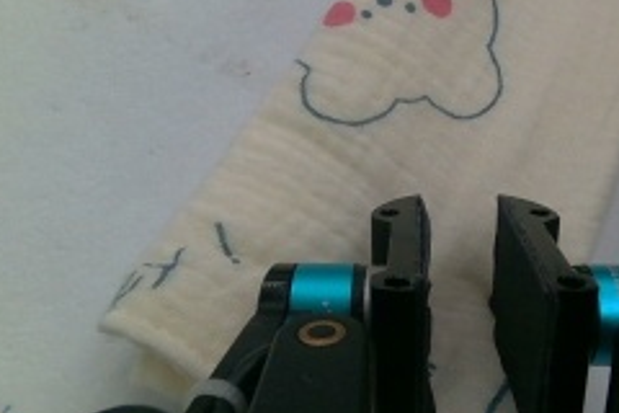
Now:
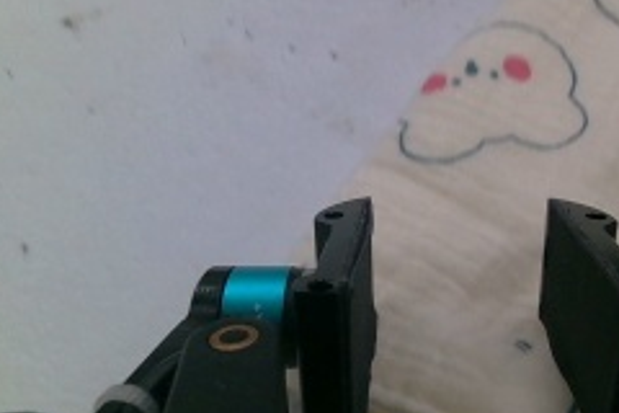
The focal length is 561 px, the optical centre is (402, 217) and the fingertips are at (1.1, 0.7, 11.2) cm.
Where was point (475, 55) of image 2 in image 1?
out of view
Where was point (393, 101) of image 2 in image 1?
[296, 38]
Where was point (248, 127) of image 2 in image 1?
[126, 76]
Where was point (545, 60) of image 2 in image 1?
out of view
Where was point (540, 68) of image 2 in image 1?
[461, 3]
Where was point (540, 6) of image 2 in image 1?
out of view
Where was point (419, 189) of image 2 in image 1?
[324, 156]
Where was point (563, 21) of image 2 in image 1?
out of view
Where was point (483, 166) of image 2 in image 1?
[395, 131]
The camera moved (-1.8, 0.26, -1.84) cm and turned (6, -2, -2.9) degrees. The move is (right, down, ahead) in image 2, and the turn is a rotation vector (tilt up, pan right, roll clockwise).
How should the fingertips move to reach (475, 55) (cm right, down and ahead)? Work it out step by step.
Match in image 1: out of view, so can't triangulate
Depth by eye ≈ 15.6 cm
Right of the camera = (x − centre x) × depth / focal length = (475 − 402) × 15.6 / 561 = 2.0 cm
Down from the camera = (y − centre y) × depth / focal length = (55 − 217) × 15.6 / 561 = -4.5 cm
Offset = (right, down, depth) − fingertips = (2.0, -4.5, 15.6) − (1.1, 0.7, 11.2) = (0.9, -5.2, 4.4) cm
Would the fingertips close on that exact spot? no
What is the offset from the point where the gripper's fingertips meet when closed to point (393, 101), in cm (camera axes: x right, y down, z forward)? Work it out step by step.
Match in image 1: (296, 38)
Lens distortion: small
Corrected for the turn = (296, 38) rotated by (-6, 2, 2.9) degrees = (326, 97)
Parallax in x = 326 − 393 = -67 px
Pixels from centre = 326 − 402 = -76 px
Depth = (focal length × move right − pixels from centre × move ahead) / parallax = (561 × (-1.8) − (-76) × (-1.84)) / (-67) = (-1009.8 − 139.84) / (-67) = -1149.64 / (-67) = 17.2 cm
Right of the camera = (x − centre x) × depth / focal length = (393 − 402) × 17.2 / 561 = -0.3 cm
Down from the camera = (y − centre y) × depth / focal length = (101 − 217) × 17.2 / 561 = -3.6 cm
Offset = (right, down, depth) − fingertips = (-0.3, -3.6, 17.2) − (1.1, 0.7, 11.2) = (-1.4, -4.3, 6.0) cm
Would the fingertips close on that exact spot? no
